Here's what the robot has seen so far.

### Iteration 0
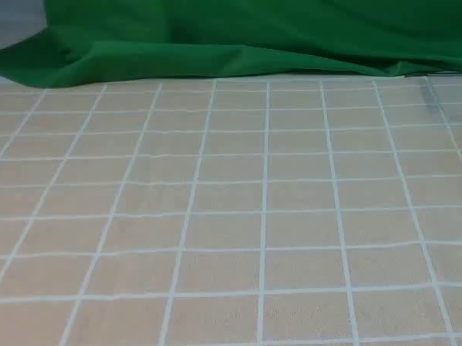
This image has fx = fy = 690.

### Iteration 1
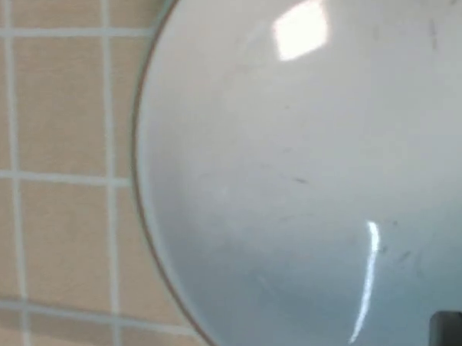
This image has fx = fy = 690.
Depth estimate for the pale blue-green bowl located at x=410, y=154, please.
7.3 inches
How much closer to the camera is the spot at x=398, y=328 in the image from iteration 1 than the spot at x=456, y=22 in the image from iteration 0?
16.4 inches
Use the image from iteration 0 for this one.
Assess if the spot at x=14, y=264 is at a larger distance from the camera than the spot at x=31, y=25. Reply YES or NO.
NO
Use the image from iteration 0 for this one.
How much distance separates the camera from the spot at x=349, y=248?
15.8 inches
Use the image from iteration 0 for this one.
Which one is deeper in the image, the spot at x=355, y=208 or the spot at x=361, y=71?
the spot at x=361, y=71
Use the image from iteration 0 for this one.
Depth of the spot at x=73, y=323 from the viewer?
14.3 inches
